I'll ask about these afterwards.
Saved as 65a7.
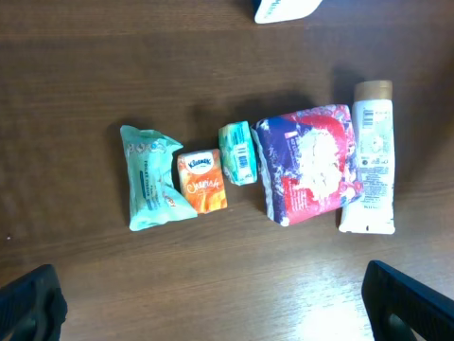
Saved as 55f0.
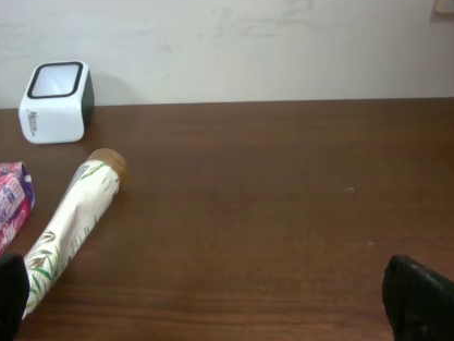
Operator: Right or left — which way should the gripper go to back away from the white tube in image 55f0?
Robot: Right
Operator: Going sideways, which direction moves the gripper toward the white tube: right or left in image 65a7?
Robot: Right
